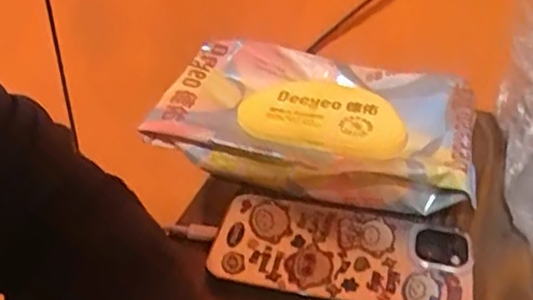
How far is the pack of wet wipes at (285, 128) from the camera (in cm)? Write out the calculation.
Edge pixels: (138, 126), (475, 186)
Actual size ~ 23.5 cm
Size in the image = sqrt((475 - 138)**2 + (186 - 126)**2) = 342 px
Focal length ~ 650 px
Distance = focal length * actual size / size in the image = 650 * 23.5 / 342 = 44.7 cm
